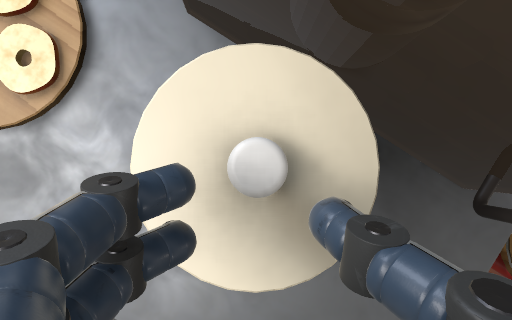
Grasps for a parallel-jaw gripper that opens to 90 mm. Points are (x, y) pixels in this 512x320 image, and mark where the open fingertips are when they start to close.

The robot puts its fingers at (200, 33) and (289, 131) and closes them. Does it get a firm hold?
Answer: No

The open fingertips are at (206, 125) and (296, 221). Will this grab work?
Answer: Yes

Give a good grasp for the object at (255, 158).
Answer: [[244, 215], [270, 119]]

